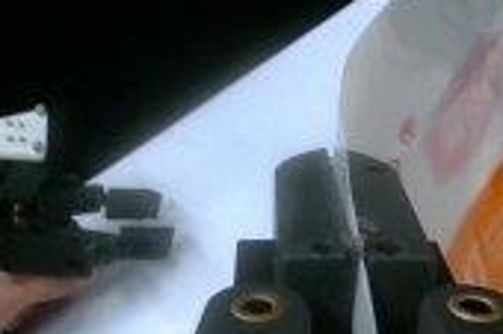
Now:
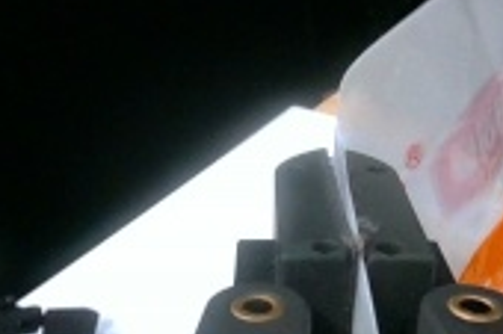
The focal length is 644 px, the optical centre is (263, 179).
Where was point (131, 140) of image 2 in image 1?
[198, 40]
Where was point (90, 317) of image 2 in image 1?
[152, 199]
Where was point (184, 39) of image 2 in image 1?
out of view
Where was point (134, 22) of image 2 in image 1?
out of view
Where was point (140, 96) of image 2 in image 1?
out of view
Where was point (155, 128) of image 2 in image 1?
[222, 28]
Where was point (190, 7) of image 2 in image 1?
out of view
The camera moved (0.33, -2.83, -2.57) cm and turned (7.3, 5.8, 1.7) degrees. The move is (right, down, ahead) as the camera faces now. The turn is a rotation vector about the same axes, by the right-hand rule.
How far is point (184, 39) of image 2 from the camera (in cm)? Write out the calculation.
Same point in image 1: out of view, so can't triangulate
Estimated depth: about 135.6 cm
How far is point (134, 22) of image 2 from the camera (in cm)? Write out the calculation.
Same point in image 1: out of view, so can't triangulate
Estimated depth: about 127.3 cm
